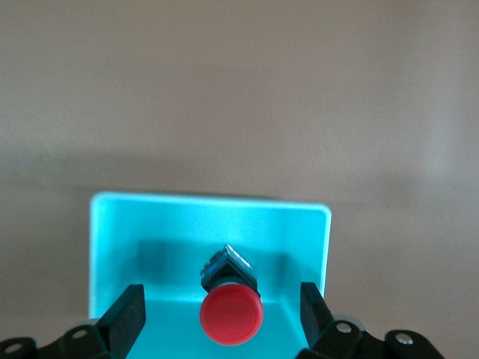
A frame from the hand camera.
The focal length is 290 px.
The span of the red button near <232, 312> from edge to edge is 3.7 cm.
